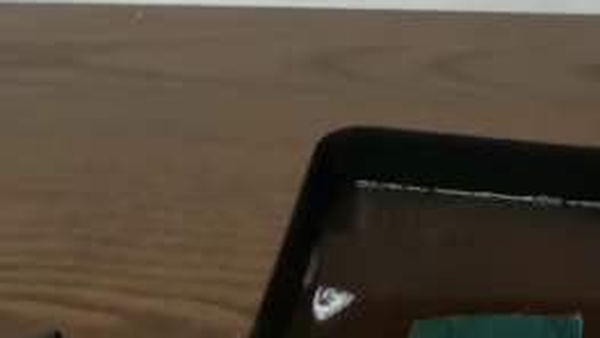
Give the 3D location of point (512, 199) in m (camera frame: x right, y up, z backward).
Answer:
(0.109, -0.016, -0.375)

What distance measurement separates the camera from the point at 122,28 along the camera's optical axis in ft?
1.895

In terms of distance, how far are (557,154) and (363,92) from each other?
6.29 inches

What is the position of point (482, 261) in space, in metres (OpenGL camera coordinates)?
(0.085, -0.043, -0.343)

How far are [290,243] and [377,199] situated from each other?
6.9 centimetres

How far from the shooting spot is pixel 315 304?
1.064 ft

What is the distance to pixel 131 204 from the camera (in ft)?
1.311

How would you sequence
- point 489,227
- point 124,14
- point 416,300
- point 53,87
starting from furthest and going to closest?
1. point 124,14
2. point 53,87
3. point 489,227
4. point 416,300

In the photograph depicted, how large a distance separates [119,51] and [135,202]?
0.181m

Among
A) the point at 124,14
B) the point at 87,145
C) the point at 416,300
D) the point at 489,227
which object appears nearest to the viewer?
the point at 416,300

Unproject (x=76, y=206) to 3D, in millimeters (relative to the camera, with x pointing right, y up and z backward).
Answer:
(-115, -19, -399)

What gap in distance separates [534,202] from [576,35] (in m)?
0.226

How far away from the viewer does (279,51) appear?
53.6cm

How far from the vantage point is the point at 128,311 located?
337 millimetres

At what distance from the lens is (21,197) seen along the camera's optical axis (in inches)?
16.09

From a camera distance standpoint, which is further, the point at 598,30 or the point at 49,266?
the point at 598,30

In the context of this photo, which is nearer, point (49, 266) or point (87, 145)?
point (49, 266)

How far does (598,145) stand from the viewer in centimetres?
42.5

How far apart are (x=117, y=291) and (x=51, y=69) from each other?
9.14 inches

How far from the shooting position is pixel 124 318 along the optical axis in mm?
335

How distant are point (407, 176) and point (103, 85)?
0.230m

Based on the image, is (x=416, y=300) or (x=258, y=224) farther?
(x=258, y=224)

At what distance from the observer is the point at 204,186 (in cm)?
41.0
